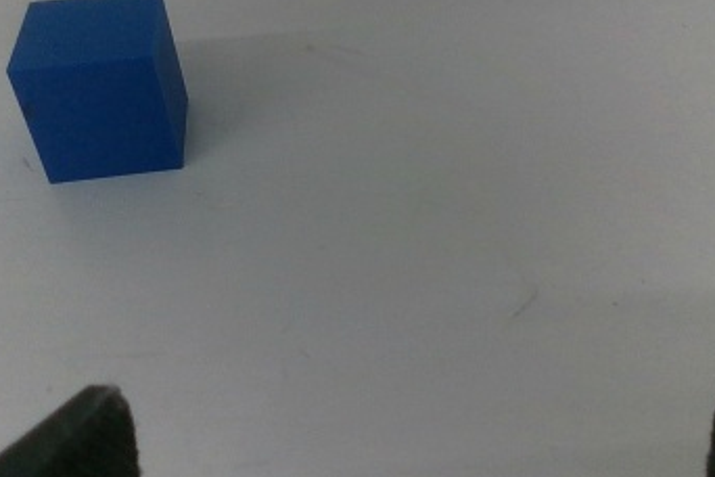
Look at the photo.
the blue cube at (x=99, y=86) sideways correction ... 107mm to the left
